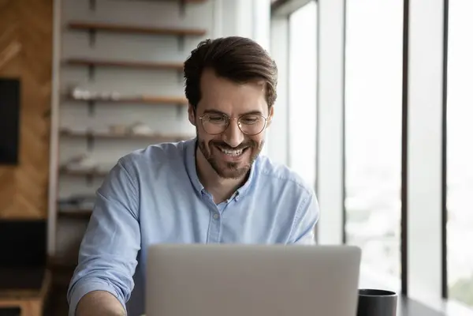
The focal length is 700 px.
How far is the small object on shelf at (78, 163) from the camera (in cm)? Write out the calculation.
Edge pixels: (64, 164), (97, 163)
Real size ~ 29.8 cm
Apparent size = sqrt((97 - 64)**2 + (164 - 163)**2) = 33 px
Depth = focal length * real size / apparent size = 700 * 29.8 / 33 = 632.1 cm
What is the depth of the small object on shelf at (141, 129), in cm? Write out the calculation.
Edge pixels: (129, 130), (154, 131)
Real size ~ 22.9 cm
Apparent size = sqrt((154 - 129)**2 + (131 - 130)**2) = 25 px
Depth = focal length * real size / apparent size = 700 * 22.9 / 25 = 641.2 cm
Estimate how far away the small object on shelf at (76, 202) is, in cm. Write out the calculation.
Edge pixels: (57, 203), (94, 202)
Real size ~ 33.0 cm
Apparent size = sqrt((94 - 57)**2 + (203 - 202)**2) = 37 px
Depth = focal length * real size / apparent size = 700 * 33.0 / 37 = 624.3 cm
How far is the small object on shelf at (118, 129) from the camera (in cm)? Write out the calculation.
Edge pixels: (109, 128), (128, 130)
Real size ~ 17.8 cm
Apparent size = sqrt((128 - 109)**2 + (130 - 128)**2) = 19 px
Depth = focal length * real size / apparent size = 700 * 17.8 / 19 = 655.8 cm
